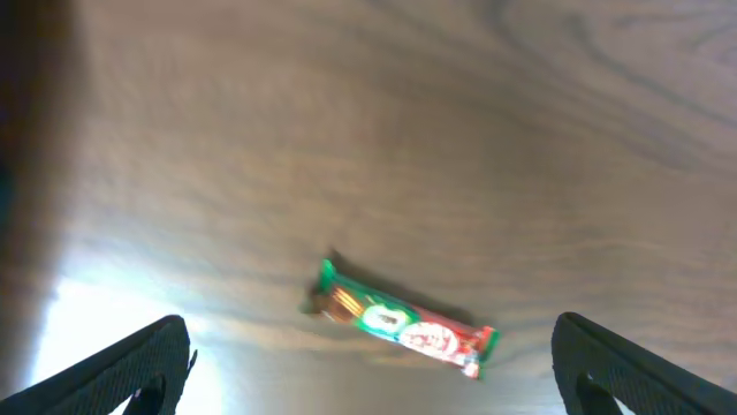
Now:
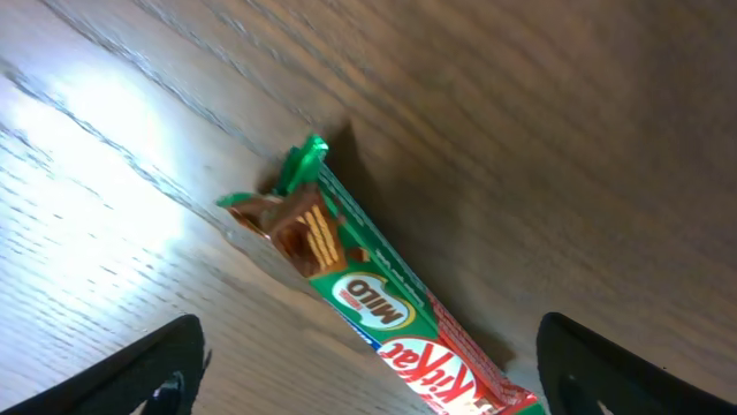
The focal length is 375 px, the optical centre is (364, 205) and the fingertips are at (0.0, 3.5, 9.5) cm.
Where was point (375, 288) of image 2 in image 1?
[382, 312]
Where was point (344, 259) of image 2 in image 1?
[362, 306]
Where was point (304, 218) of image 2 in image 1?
[337, 296]
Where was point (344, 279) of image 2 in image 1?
[366, 314]
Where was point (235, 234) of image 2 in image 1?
[307, 325]
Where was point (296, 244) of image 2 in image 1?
[340, 310]
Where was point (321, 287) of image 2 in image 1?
[360, 325]
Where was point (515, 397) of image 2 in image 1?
[478, 331]
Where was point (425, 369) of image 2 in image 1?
[425, 339]
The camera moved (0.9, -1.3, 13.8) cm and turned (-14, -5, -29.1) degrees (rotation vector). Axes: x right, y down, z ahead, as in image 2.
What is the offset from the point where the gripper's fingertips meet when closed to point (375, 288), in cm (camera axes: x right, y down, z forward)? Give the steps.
In image 1: (382, 312)
Lens distortion: small
With the camera's turn undone = (382, 312) rotated by (14, 5, 29.1) degrees = (382, 225)
Parallax in y = 225 - 288 = -63 px
Pixels from centre = 225 - 205 = 20 px
Depth = (focal length * move down - pixels from centre * move ahead) / parallax = (375 * (-1.3) - 20 * 13.8) / (-63) = (-487.5 - 276) / (-63) = -763.5 / (-63) = 12.1 cm
Right of the camera = (x - centre x) * depth / focal length = (375 - 364) * 12.1 / 375 = 0.4 cm
Down from the camera = (y - centre y) * depth / focal length = (288 - 205) * 12.1 / 375 = 2.7 cm
Offset = (right, down, depth) - fingertips = (0.4, 2.7, 12.1) - (0.0, 3.5, 9.5) = (0.4, -0.8, 2.6) cm
Would closing now pinch that exact spot? no
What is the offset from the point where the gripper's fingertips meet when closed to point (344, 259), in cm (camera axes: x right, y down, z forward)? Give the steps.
In image 1: (362, 306)
Lens distortion: small
With the camera's turn undone = (362, 306) rotated by (14, 5, 29.1) degrees = (368, 211)
Parallax in y = 211 - 259 = -48 px
Pixels from centre = 211 - 205 = 6 px
Depth = (focal length * move down - pixels from centre * move ahead) / parallax = (375 * (-1.3) - 6 * 13.8) / (-48) = (-487.5 - 82.8) / (-48) = -570.3 / (-48) = 11.9 cm
Right of the camera = (x - centre x) * depth / focal length = (344 - 364) * 11.9 / 375 = -0.6 cm
Down from the camera = (y - centre y) * depth / focal length = (259 - 205) * 11.9 / 375 = 1.7 cm
Offset = (right, down, depth) - fingertips = (-0.6, 1.7, 11.9) - (0.0, 3.5, 9.5) = (-0.6, -1.8, 2.4) cm
Would closing now pinch that exact spot? no
